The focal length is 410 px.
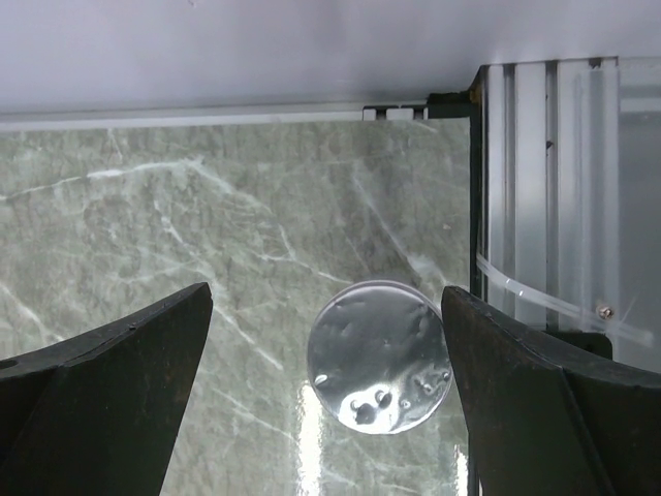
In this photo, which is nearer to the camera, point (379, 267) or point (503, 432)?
point (503, 432)

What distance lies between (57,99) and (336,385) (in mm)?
359

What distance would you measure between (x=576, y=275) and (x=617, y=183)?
2.81 inches

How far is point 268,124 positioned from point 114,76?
0.121 meters

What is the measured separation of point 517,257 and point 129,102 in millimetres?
341

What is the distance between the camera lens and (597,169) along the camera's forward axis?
287 millimetres

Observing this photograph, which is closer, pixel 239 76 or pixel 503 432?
pixel 503 432

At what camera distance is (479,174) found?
0.302 metres

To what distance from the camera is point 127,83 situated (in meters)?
0.317

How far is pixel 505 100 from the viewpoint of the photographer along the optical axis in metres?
0.298

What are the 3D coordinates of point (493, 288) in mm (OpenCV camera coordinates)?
(112, 31, 292)

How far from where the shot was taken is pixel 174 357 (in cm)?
11.9

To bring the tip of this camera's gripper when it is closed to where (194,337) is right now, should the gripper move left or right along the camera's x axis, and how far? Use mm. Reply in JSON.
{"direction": "left", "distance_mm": 43}

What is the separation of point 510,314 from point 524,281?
0.084 feet

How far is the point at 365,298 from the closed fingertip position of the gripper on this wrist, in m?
0.015

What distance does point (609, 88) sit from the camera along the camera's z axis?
0.289 m

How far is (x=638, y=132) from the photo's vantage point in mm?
286

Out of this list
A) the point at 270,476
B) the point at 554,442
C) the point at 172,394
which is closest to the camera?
the point at 554,442

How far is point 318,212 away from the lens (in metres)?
0.312

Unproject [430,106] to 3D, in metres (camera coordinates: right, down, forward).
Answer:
(0.072, -0.109, 0.319)

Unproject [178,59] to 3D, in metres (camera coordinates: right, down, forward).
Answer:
(-0.112, -0.131, 0.283)

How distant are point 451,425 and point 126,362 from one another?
10.20 inches

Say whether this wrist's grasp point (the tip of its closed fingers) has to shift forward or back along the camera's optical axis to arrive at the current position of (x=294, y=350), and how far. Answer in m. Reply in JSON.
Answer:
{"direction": "forward", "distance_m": 0.159}

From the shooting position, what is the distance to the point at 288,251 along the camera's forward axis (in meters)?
0.313

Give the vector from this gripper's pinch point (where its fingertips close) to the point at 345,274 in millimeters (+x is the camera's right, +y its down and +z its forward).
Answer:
(11, 3, 158)

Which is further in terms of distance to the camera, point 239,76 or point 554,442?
point 239,76

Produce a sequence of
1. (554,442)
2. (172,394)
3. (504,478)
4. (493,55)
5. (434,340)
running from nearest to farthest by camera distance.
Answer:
(554,442) → (504,478) → (172,394) → (434,340) → (493,55)
